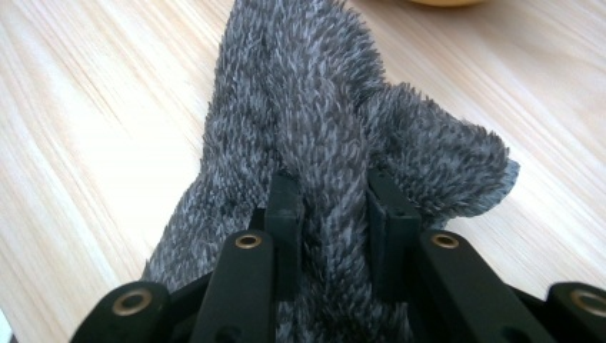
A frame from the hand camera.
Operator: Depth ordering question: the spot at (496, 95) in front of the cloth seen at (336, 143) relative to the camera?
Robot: No
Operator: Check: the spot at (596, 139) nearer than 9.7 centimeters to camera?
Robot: No
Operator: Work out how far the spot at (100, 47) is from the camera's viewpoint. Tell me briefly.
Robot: About 15.5 centimeters from the camera.
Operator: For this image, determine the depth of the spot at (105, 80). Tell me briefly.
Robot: Roughly 15.0 centimeters.
